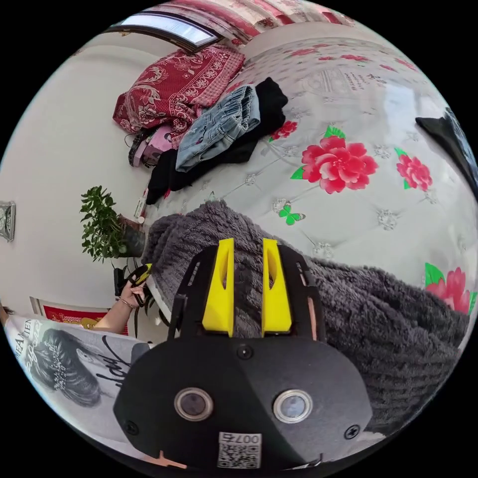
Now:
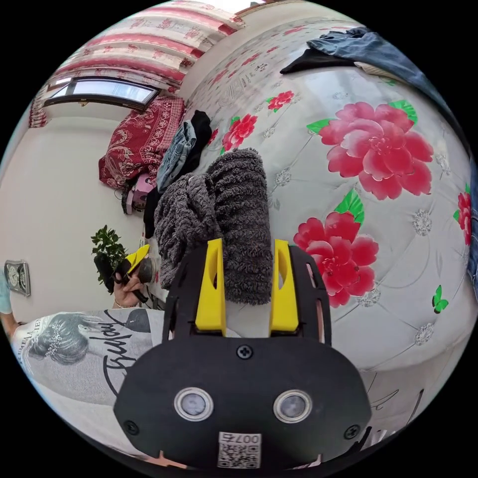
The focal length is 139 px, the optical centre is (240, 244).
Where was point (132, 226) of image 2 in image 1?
[135, 180]
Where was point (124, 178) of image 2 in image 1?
[140, 124]
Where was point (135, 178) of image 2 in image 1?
[153, 128]
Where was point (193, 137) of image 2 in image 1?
[256, 117]
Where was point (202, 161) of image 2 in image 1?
[256, 161]
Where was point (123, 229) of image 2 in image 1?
[123, 183]
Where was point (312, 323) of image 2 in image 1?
on the gripper
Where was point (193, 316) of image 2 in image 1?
on the gripper
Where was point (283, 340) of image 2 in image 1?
on the gripper
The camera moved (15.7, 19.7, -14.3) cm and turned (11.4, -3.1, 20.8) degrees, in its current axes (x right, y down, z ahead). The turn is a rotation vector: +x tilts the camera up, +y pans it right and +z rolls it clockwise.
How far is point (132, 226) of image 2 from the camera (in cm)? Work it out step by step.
In image 1: (135, 180)
Lens distortion: too large to triangulate
Estimated depth: about 125.5 cm
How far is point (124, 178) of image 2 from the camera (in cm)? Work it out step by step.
In image 1: (140, 124)
Lens distortion: too large to triangulate
Estimated depth: about 95.6 cm
